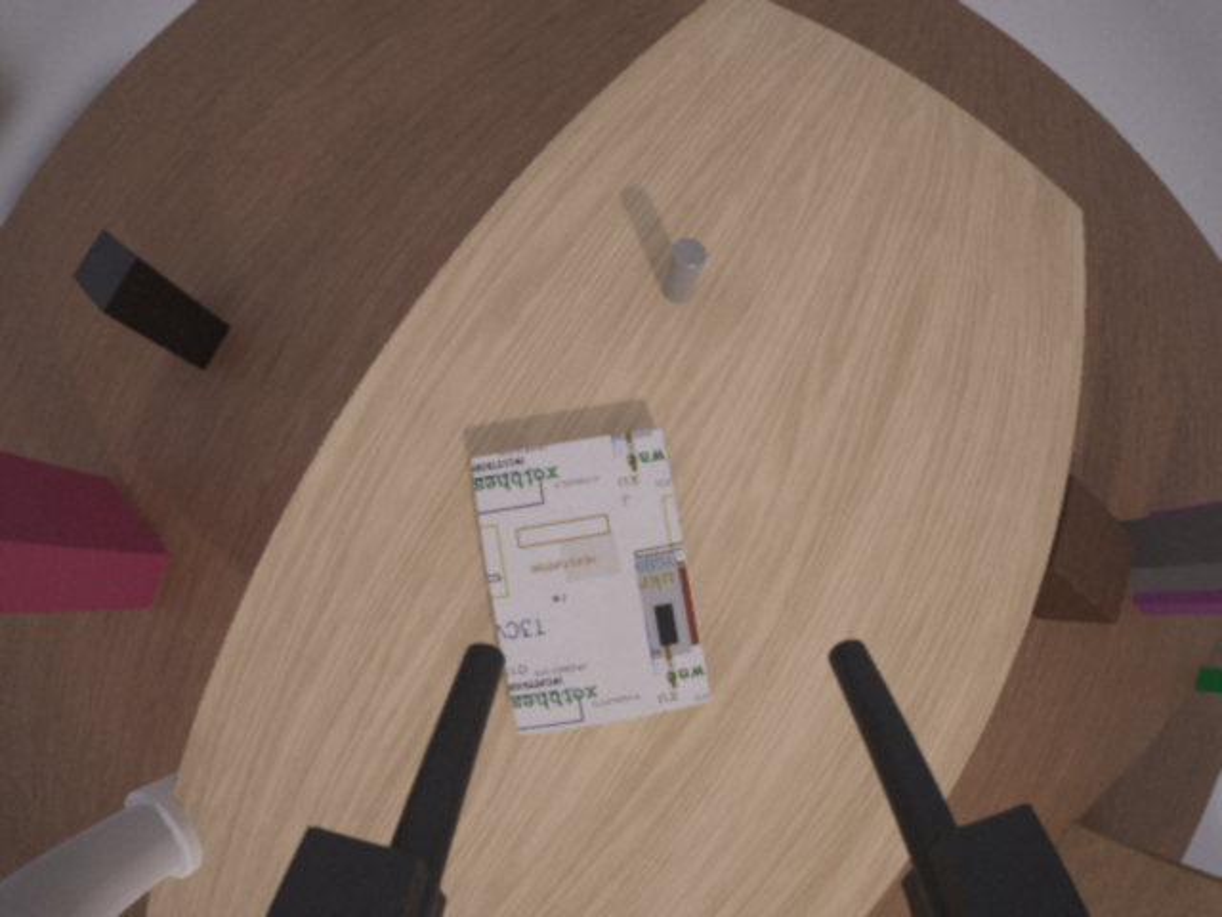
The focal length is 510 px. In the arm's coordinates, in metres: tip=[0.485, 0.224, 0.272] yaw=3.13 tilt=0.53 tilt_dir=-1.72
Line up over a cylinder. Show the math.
Cylinder: at (682, 270)
Spot straight below the gripper: (619, 596)
Gap right in the image ~ 0.038 m
Gap up in the image ~ 0.202 m
Image right, in the arm's axes = (cos(yaw), sin(yaw)) = (cos(3.13), sin(3.13)) = (-1.000, 0.012)
Image up, in the arm's axes = (-sin(yaw), cos(yaw)) = (-0.012, -1.000)
Move = gap right * image right + gap up * image up = 0.038 * (-1.000, 0.012) + 0.202 * (-0.012, -1.000) = (-0.040, -0.202) m
Target = tip + move = (0.485, 0.224) + (-0.040, -0.202) = (0.445, 0.022) m
Distance to move = sqrt((-0.040)**2 + (-0.202)**2) = 0.206 m
Lined up before moving (within 0.02 m)? 0.206 >= 0.02, so no
